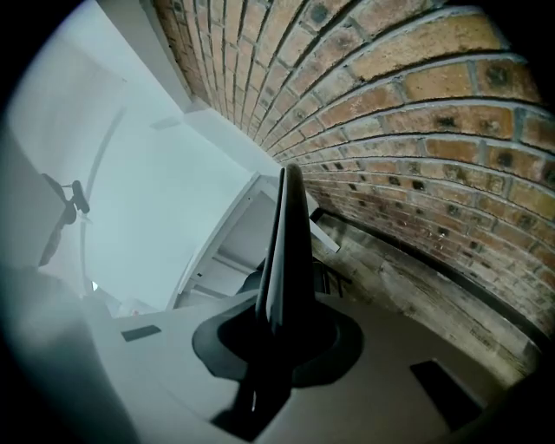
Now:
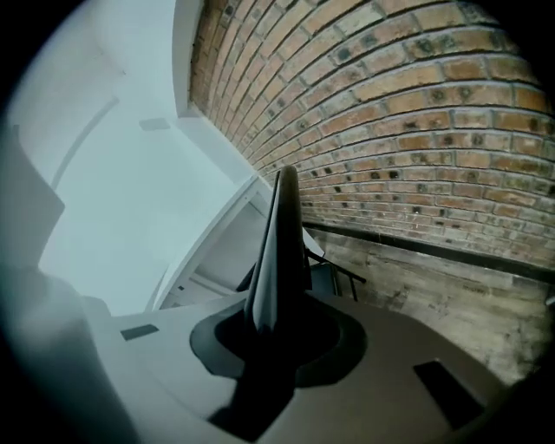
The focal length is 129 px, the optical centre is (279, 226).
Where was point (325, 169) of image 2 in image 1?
[335, 164]
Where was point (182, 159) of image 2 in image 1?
[196, 154]
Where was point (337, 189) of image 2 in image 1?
[352, 187]
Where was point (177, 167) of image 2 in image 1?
[193, 163]
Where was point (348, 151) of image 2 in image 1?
[357, 147]
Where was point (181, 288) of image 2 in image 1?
[200, 275]
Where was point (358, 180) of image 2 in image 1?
[374, 182]
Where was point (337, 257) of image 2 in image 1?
[352, 256]
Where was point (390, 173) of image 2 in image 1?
[414, 183]
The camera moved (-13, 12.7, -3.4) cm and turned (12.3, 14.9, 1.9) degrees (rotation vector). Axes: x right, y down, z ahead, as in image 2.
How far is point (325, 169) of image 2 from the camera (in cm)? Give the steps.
In image 1: (335, 164)
Lens distortion: too large to triangulate
Depth by eye ≈ 54.2 cm
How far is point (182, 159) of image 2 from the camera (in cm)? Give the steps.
In image 1: (196, 154)
Lens distortion: too large to triangulate
Depth by eye ≈ 71.2 cm
